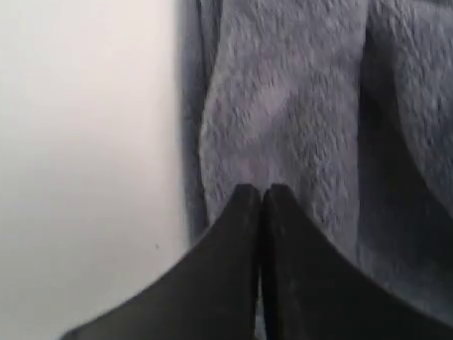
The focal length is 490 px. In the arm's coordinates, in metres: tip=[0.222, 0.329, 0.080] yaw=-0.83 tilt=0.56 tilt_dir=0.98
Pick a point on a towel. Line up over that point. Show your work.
Towel: pixel (378, 61)
Where the gripper would land: (284, 226)
Offset right in the image ≈ 0.037 m
Offset up in the image ≈ 0.065 m
Image right, in the arm's axes = (cos(yaw), sin(yaw)) = (cos(-0.83), sin(-0.83)) = (0.675, -0.738)
Image up, in the arm's axes = (-sin(yaw), cos(yaw)) = (0.738, 0.675)
Move = offset right · image right + offset up · image up = 0.037 · (0.675, -0.738) + 0.065 · (0.738, 0.675) = (0.073, 0.017) m
Goal = tip + move = (0.222, 0.329) + (0.073, 0.017) = (0.295, 0.346) m
Distance to move = √(0.073² + 0.017²) = 0.075 m
Lined up already (within 0.02 m)? 0.075 ≥ 0.02, so no
